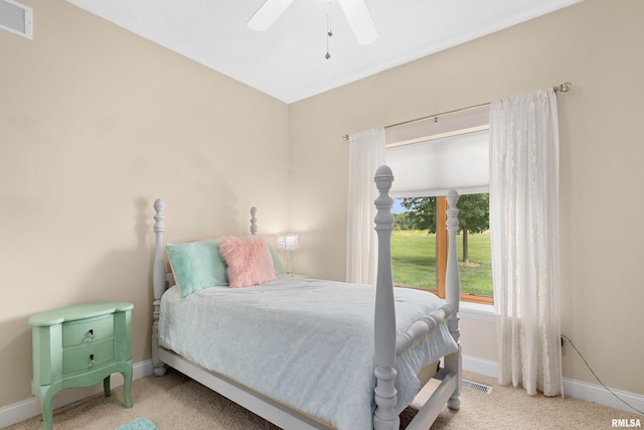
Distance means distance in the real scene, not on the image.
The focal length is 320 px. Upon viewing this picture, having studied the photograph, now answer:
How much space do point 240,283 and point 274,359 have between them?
0.95 m

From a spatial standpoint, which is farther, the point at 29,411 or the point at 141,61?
the point at 141,61

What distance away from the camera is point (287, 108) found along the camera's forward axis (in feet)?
13.4

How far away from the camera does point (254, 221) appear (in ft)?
11.3

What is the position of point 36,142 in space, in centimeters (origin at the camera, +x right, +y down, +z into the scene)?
(-190, -48, 212)

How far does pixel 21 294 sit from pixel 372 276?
2.67 m

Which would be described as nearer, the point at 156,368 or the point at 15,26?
the point at 15,26

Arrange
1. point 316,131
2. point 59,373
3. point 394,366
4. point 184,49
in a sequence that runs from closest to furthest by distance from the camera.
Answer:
point 394,366, point 59,373, point 184,49, point 316,131

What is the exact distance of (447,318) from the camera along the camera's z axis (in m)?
2.01

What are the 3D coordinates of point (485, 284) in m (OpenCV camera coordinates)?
(1.50, 0.64, 2.93)

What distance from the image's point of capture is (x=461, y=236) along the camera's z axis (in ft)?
10.0

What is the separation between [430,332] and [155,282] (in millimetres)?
2113

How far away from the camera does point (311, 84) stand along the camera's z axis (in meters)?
3.62

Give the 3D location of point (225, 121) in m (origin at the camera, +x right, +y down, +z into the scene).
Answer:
(-1.00, -0.97, 3.32)

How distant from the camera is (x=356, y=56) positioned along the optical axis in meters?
3.07

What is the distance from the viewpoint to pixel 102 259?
2.41 m

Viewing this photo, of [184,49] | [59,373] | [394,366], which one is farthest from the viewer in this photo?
[184,49]

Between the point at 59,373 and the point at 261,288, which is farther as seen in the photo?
the point at 261,288

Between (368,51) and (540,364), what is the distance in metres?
2.92

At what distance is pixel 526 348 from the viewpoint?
7.61ft

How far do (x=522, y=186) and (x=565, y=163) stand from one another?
0.32 m

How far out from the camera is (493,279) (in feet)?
8.35

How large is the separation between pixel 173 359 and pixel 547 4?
3826mm
